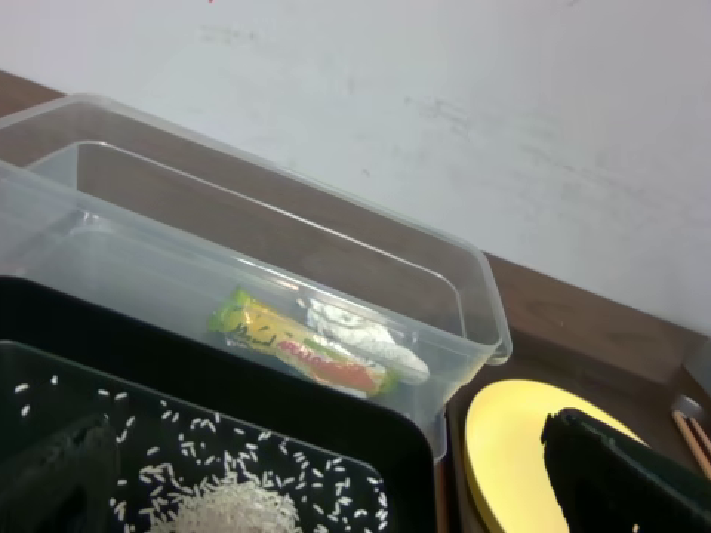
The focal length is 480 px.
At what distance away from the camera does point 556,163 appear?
0.578 meters

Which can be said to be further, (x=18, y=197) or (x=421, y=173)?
(x=421, y=173)

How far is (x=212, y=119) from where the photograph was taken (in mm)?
565

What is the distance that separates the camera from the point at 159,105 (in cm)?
56.0

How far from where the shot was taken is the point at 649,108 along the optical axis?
54.3 cm

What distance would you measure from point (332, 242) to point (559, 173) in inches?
13.64

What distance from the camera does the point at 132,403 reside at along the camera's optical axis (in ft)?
0.857

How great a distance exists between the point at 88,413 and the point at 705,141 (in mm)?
657

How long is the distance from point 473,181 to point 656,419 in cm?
31.1

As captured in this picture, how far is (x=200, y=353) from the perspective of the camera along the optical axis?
26.2 centimetres

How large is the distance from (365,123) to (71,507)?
528mm

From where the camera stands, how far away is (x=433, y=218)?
0.619 metres

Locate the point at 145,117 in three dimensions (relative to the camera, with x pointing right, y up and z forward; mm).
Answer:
(-153, 108, 340)

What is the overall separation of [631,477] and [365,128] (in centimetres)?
53.1

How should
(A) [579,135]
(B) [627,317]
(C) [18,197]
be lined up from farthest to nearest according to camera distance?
(B) [627,317] > (A) [579,135] > (C) [18,197]

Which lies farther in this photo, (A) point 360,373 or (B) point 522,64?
(B) point 522,64

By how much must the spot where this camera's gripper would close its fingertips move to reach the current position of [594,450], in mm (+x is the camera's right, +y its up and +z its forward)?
(45, 4, -15)

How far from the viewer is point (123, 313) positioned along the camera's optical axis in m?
0.279

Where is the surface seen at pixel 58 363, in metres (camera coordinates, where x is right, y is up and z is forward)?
(-0.169, -0.055, 0.262)

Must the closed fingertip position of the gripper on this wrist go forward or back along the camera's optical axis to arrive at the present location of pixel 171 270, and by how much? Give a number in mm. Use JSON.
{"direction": "forward", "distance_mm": 158}

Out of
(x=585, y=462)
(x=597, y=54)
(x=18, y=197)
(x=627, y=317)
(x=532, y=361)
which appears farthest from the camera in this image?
(x=627, y=317)

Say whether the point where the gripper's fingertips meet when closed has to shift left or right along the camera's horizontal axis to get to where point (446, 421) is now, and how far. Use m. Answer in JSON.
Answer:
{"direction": "right", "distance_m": 0.071}

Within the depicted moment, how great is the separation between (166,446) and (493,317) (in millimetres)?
200

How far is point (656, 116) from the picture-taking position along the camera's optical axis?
546 mm

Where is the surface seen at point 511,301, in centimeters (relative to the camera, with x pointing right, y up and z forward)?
(17.5, -3.9, 55.3)

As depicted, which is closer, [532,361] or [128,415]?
[128,415]

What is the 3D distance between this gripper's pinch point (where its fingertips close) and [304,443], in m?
0.205
